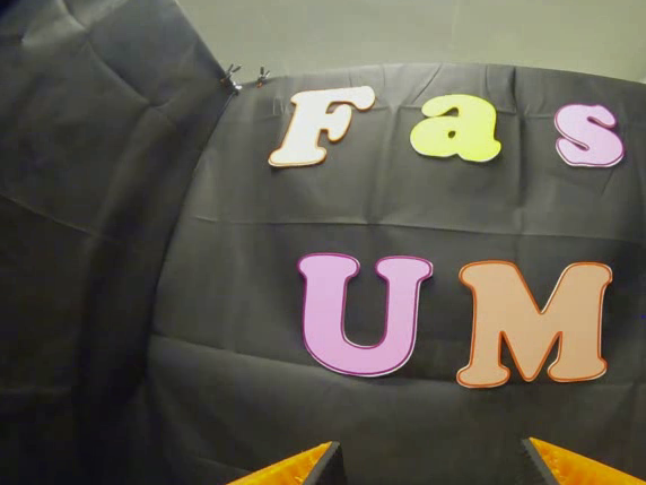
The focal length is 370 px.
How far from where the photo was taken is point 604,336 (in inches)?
20.16

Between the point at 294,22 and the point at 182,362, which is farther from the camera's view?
the point at 294,22

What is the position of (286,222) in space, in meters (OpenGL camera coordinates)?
(-0.092, 0.056, -0.878)

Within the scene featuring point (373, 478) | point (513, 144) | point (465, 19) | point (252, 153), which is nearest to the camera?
point (373, 478)

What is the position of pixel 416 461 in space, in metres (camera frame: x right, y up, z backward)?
(0.151, -0.490, -0.567)

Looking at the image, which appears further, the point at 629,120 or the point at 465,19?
the point at 465,19

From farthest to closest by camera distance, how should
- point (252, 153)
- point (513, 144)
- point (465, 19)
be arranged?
point (465, 19), point (252, 153), point (513, 144)

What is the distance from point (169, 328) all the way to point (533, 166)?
1002mm

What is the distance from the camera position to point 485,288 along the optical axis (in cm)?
62.5

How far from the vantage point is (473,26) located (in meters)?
1.583

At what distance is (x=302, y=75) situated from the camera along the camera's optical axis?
1.124 m

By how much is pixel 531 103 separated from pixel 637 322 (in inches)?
26.74

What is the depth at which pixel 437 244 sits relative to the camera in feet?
2.320

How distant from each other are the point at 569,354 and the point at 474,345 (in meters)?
0.191

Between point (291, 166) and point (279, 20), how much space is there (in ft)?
5.199

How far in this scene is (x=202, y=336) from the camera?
0.819 m

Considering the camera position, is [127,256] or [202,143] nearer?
[127,256]

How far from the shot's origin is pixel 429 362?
2.041ft

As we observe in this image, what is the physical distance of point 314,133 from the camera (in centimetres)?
97.6

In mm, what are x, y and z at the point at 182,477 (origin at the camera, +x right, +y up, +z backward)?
(-448, -670, -718)

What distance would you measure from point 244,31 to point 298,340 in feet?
7.172

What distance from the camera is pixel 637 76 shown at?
1338 mm

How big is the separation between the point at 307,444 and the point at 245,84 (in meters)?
1.298
